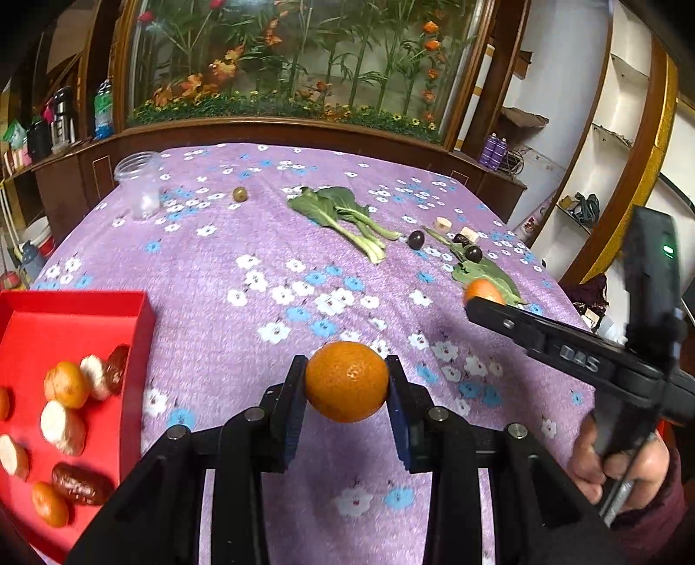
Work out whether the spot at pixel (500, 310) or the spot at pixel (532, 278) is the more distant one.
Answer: the spot at pixel (532, 278)
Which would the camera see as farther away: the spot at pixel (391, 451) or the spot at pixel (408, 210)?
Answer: the spot at pixel (408, 210)
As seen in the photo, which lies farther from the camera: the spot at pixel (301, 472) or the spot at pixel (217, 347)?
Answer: the spot at pixel (217, 347)
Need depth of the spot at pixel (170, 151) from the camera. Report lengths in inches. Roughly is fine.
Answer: about 19 in
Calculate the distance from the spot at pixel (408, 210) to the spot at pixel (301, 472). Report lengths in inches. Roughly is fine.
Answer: about 18 in
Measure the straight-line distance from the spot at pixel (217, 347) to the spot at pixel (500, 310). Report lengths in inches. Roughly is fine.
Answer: about 8 in
